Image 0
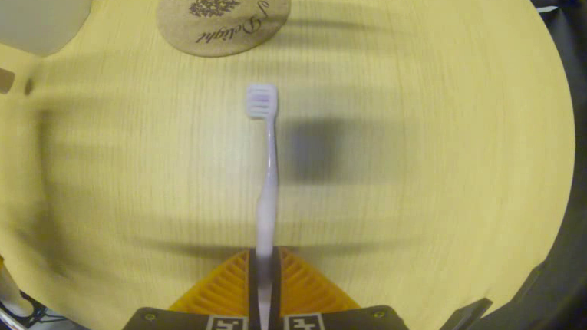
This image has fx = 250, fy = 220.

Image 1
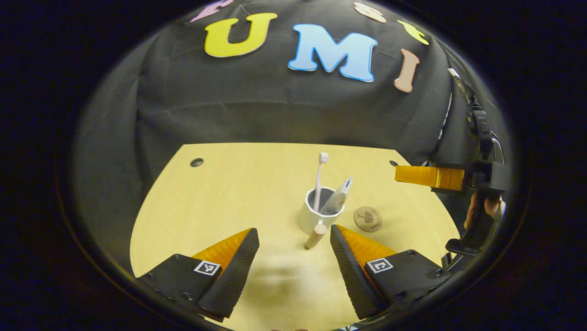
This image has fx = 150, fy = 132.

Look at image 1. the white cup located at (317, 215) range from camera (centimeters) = 25.5
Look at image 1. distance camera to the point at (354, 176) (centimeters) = 52.4
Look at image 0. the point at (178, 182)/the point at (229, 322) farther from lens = point at (178, 182)
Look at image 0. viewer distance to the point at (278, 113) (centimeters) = 12.4
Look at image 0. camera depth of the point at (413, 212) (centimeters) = 13.7
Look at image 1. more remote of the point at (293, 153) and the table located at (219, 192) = point at (293, 153)
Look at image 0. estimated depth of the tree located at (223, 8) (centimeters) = 11.0
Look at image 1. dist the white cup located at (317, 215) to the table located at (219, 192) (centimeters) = 29.4
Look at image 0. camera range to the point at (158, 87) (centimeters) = 11.5
